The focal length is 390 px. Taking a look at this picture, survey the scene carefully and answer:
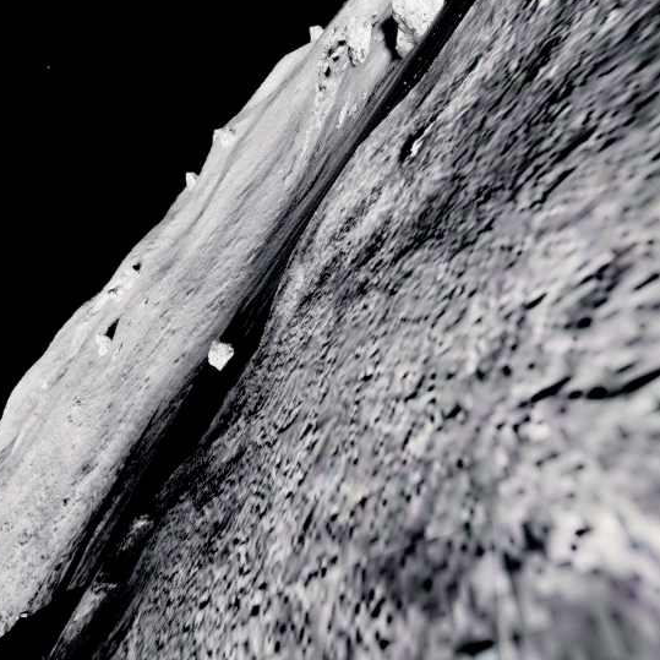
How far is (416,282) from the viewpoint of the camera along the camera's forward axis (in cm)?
128

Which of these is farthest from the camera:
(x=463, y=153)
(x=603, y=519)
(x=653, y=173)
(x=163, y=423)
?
(x=163, y=423)

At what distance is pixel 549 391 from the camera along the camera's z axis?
0.73m

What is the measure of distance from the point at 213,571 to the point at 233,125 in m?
81.7

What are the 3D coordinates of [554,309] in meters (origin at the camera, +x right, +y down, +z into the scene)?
(0.44, -0.04, 0.79)

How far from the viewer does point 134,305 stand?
185ft

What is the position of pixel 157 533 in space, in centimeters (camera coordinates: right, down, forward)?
(-113, 131, 259)

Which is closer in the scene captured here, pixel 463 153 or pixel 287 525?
pixel 287 525

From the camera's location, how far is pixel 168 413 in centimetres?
1831

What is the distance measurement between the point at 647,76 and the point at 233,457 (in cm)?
211

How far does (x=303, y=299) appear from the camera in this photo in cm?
234

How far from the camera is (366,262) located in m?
1.75

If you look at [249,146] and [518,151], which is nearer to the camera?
[518,151]

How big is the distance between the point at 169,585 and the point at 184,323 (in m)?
34.3

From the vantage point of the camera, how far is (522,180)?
3.46 feet

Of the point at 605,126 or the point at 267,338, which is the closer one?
the point at 605,126

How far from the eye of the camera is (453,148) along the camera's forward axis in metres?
1.52

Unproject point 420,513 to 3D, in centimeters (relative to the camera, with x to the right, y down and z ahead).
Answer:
(19, 38, 86)

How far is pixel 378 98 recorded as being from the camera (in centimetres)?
1789

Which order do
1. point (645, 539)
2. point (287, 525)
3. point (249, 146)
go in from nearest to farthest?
point (645, 539), point (287, 525), point (249, 146)

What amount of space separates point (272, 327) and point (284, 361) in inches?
30.2

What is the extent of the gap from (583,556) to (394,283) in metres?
0.96

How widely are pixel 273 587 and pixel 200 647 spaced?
45 cm
